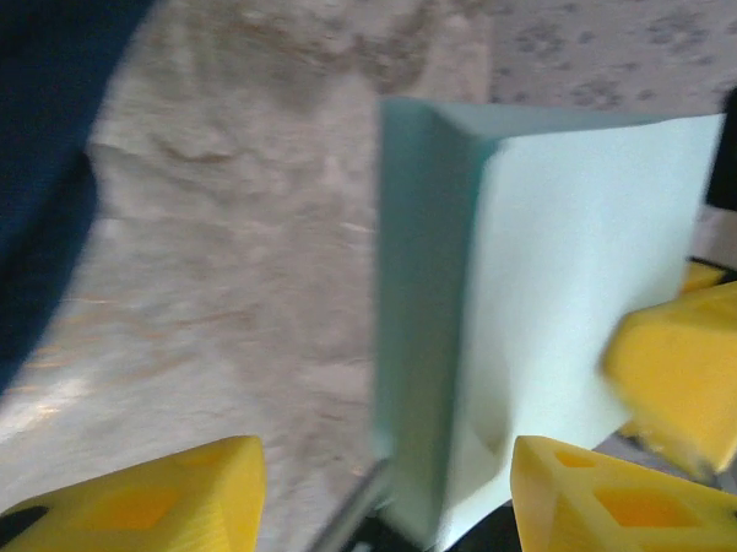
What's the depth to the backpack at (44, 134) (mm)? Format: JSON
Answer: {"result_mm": 153}
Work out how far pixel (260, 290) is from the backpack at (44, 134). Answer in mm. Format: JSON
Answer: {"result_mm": 125}
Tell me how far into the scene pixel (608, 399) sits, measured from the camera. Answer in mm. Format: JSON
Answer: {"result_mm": 116}
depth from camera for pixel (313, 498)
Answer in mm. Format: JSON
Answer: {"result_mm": 339}
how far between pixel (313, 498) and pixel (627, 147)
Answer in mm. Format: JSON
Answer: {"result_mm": 323}
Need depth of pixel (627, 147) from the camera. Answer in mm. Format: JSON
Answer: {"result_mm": 86}
